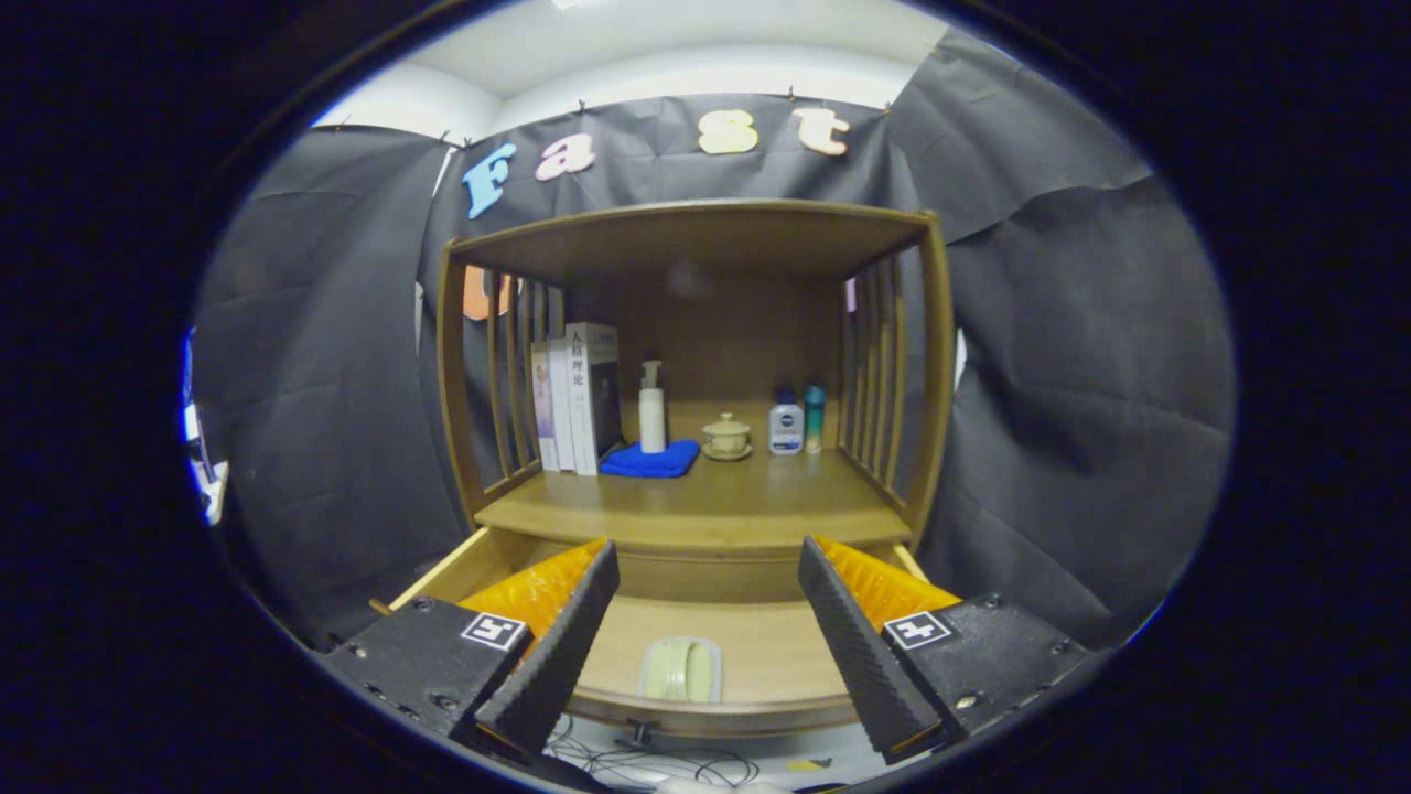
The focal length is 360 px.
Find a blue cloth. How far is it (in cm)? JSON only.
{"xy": [629, 461], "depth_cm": 57.0}
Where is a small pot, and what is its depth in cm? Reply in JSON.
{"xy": [728, 433], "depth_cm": 60.7}
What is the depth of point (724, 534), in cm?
35.5
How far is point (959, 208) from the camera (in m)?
0.65
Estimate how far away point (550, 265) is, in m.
0.47
